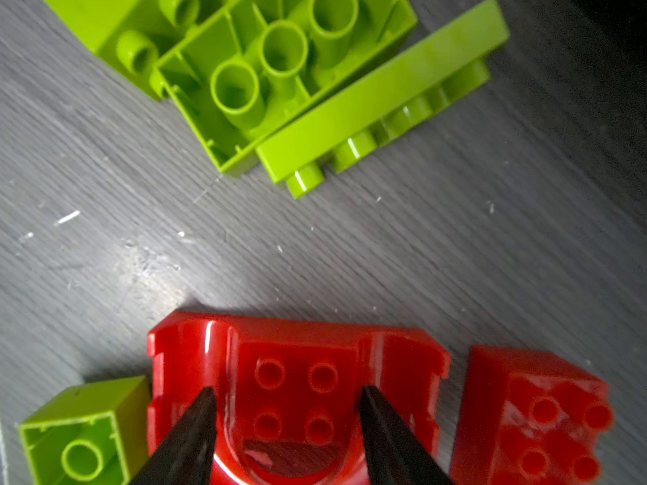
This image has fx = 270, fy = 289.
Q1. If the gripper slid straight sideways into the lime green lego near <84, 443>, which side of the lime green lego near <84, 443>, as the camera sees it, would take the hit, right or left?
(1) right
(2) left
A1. 1

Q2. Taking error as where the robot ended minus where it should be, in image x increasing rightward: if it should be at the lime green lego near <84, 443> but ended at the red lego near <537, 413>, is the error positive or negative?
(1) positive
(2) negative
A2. 1

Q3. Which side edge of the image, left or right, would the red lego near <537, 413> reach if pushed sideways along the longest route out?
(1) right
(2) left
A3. 2

